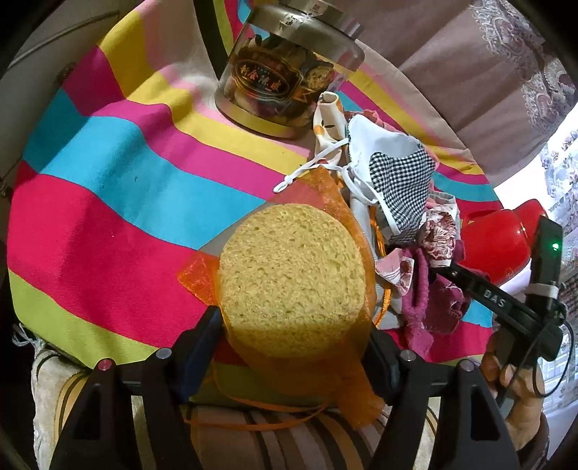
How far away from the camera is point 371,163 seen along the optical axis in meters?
0.152

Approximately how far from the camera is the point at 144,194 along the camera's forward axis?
0.424 feet

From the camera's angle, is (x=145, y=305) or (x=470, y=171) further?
(x=470, y=171)

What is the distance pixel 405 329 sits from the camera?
0.181 metres

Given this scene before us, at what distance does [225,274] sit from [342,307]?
0.054 m

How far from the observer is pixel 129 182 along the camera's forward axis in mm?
119

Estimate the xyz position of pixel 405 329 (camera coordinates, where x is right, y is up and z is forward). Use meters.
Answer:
(0.114, -0.078, 0.182)

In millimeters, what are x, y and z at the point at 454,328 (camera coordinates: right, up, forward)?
(203, -97, 199)

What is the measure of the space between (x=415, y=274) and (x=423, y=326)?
0.275 feet

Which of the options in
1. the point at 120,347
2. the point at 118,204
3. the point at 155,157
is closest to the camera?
the point at 120,347

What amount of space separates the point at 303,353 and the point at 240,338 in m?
0.028

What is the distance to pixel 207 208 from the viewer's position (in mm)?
158

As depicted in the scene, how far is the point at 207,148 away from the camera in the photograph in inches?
7.20

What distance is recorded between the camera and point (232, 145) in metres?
0.199

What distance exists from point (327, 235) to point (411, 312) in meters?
0.114

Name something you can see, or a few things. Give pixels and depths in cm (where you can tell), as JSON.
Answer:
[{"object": "orange mesh bag", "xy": [325, 202]}, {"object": "round yellow sponge", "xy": [292, 267], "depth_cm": 9.5}, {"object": "striped cloth", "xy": [108, 202], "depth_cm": 10.3}]

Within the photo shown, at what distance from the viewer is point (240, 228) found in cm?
10.8

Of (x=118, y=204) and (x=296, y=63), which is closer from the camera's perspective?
(x=118, y=204)
